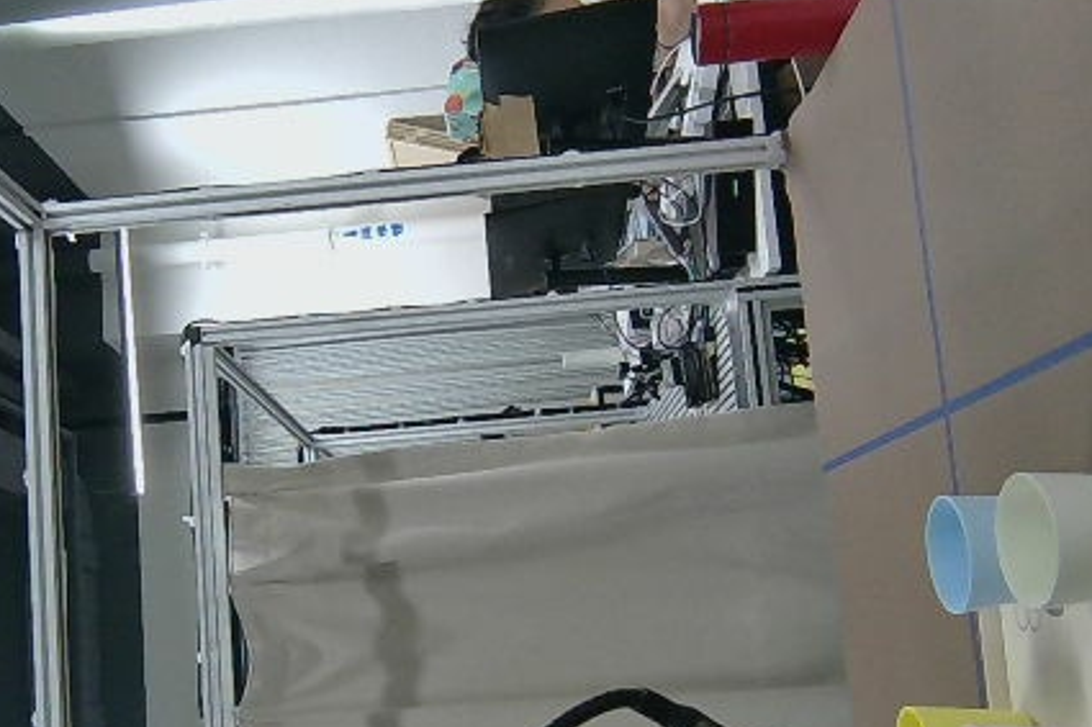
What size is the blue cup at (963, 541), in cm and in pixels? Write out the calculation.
Real size ~ 7.2 cm
Opposite edges: (956, 496), (975, 610)
Size in the image = sqrt((975 - 956)**2 + (610 - 496)**2) = 116 px
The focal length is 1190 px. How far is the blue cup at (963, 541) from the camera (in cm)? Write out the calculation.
Depth = focal length * real size / size in the image = 1190 * 7.2 / 116 = 73.9 cm
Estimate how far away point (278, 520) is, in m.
2.023
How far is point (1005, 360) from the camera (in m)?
0.864
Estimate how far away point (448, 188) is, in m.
1.439
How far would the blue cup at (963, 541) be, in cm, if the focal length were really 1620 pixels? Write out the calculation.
Depth = focal length * real size / size in the image = 1620 * 7.2 / 116 = 100.6 cm
